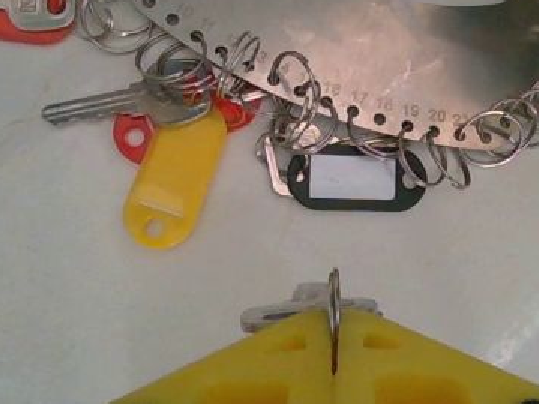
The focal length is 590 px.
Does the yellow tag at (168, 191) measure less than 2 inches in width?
Yes.
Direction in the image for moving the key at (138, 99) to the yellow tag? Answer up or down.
Down.
